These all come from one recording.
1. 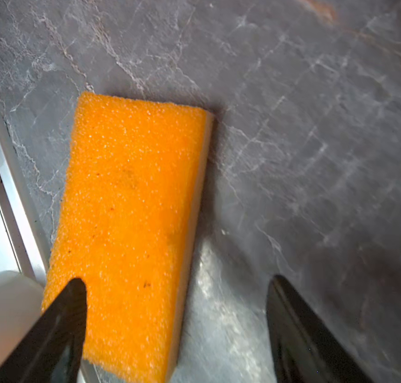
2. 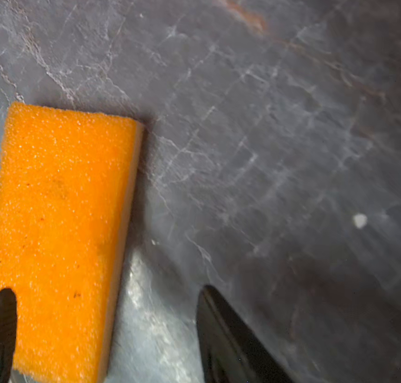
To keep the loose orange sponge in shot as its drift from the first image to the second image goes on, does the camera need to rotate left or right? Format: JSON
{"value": "left"}

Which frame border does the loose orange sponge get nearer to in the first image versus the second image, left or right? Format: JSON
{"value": "right"}

